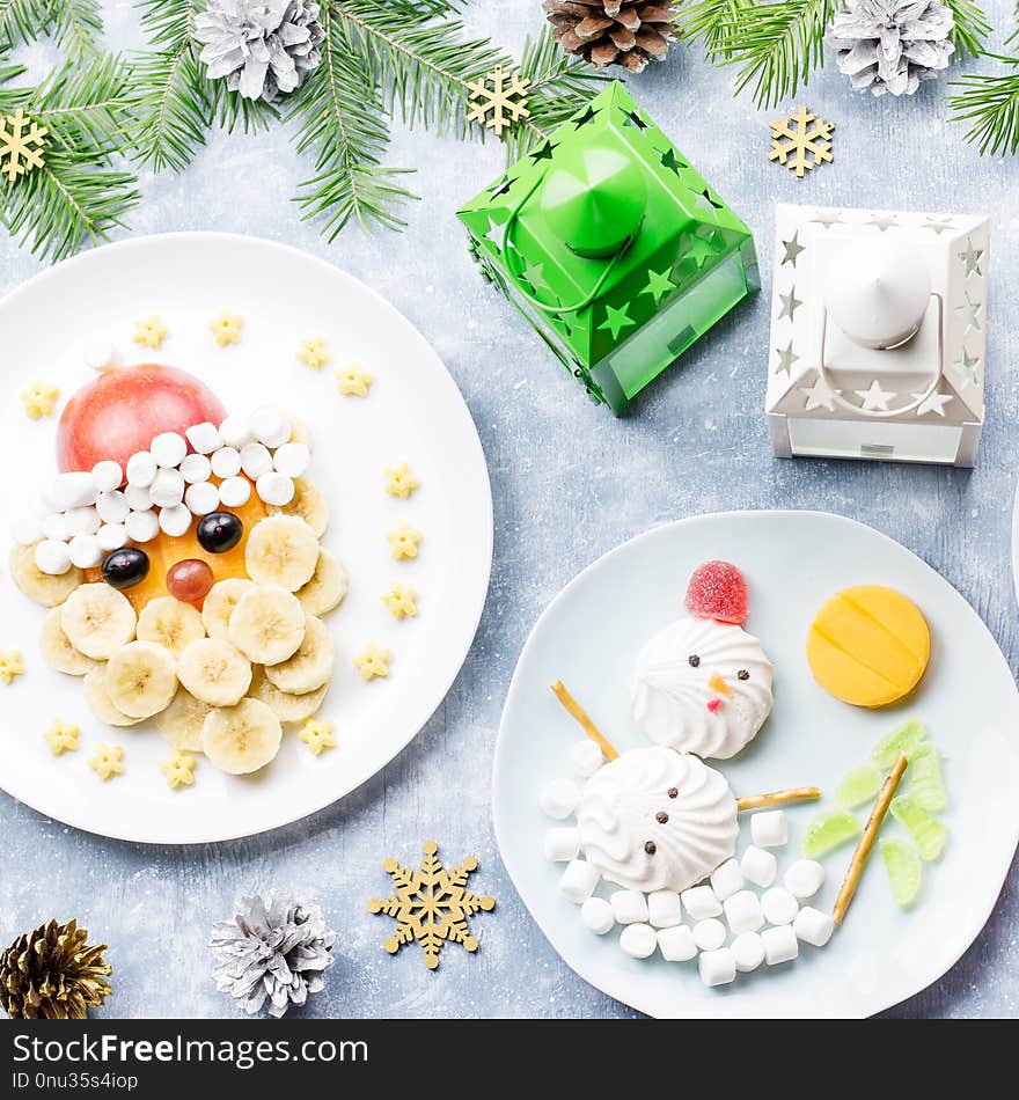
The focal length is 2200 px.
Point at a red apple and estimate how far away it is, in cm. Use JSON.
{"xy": [131, 413], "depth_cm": 94.0}
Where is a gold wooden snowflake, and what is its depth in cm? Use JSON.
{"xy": [431, 906], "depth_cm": 95.4}
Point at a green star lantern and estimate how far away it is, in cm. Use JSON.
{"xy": [611, 247], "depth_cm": 86.0}
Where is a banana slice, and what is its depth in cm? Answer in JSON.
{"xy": [285, 698], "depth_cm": 94.9}
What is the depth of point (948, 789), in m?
0.919
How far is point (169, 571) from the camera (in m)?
0.945
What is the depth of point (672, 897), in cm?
92.5
